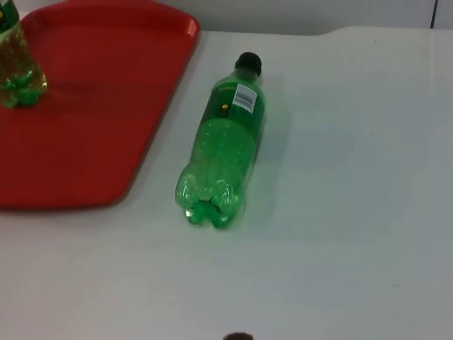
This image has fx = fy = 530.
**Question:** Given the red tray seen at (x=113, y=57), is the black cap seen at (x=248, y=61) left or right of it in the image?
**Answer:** right

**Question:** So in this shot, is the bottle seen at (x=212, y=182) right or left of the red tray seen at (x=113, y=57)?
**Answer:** right

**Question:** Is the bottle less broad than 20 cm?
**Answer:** Yes

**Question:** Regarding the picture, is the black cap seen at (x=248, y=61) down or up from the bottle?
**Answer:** up

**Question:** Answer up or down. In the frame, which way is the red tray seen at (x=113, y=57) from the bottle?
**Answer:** up

